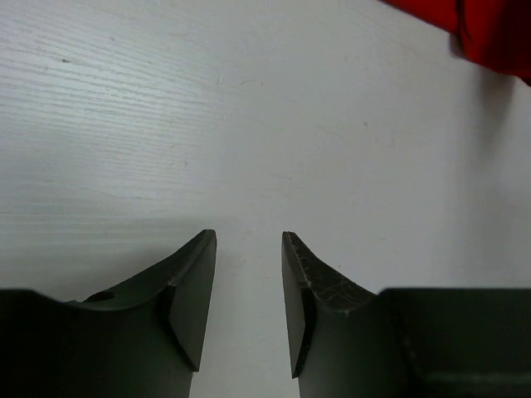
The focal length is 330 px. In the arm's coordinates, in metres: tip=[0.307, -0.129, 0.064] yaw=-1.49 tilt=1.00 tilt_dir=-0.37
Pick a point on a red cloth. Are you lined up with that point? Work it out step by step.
Red cloth: pixel (491, 28)
Going straight down, the gripper lands at: (200, 227)
Offset right in the picture ≈ 0.310 m
Offset up in the picture ≈ 0.190 m
Picture right, in the arm's axes = (cos(yaw), sin(yaw)) = (cos(-1.49), sin(-1.49)) = (0.081, -0.997)
Picture up, in the arm's axes = (-sin(yaw), cos(yaw)) = (0.997, 0.081)
Move = offset right * picture right + offset up * picture up = 0.310 * (0.081, -0.997) + 0.190 * (0.997, 0.081) = (0.215, -0.294) m
New position = tip + move = (0.307, -0.129) + (0.215, -0.294) = (0.522, -0.423) m
Distance to move = sqrt(0.215^2 + (-0.294)^2) = 0.364 m
Lined up (within 0.02 m)? 0.364 >= 0.02, so no
